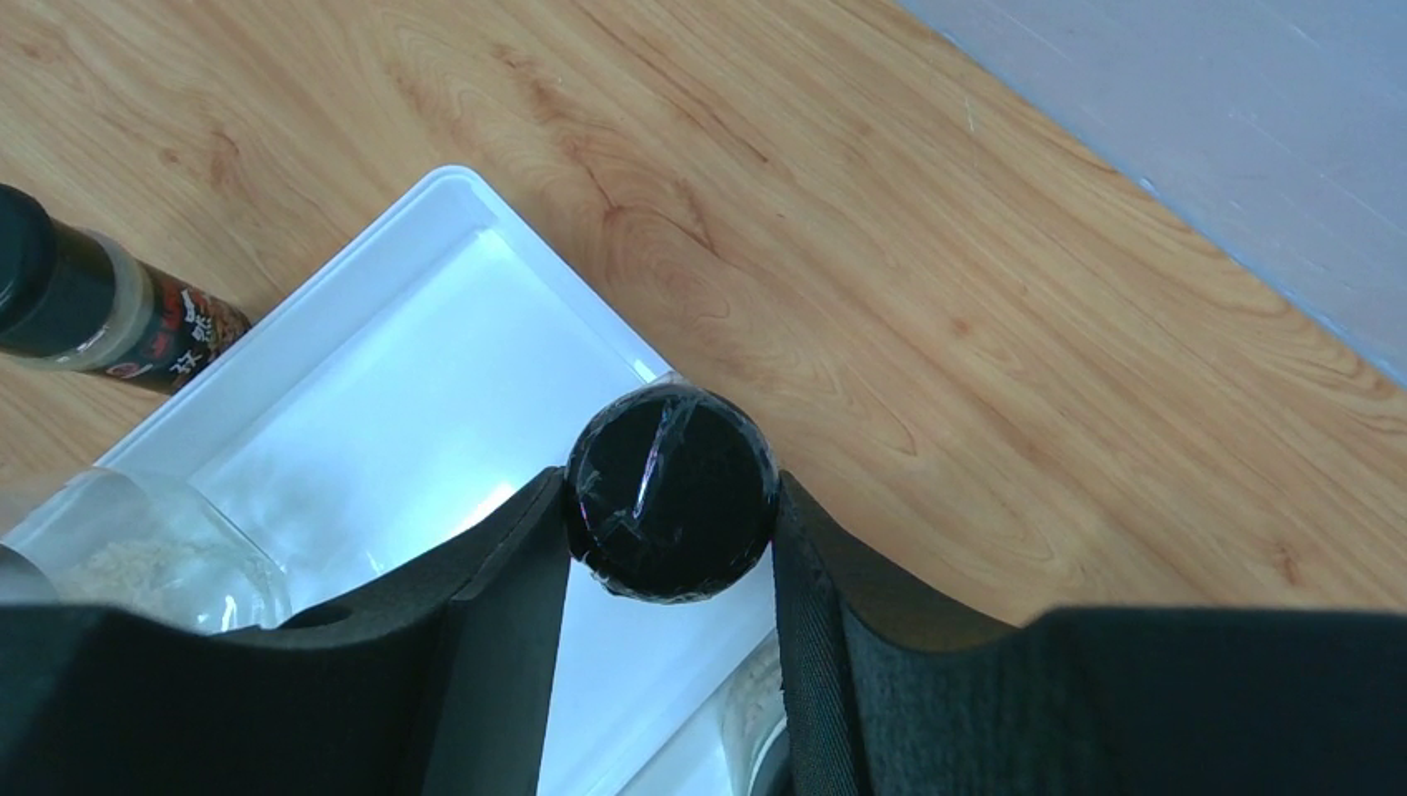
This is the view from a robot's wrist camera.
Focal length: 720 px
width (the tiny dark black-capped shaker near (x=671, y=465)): 3.8 centimeters
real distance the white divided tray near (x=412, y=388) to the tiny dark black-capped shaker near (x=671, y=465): 16.8 centimeters
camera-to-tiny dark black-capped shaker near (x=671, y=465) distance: 13.2 centimeters
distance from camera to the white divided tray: 26.5 centimeters
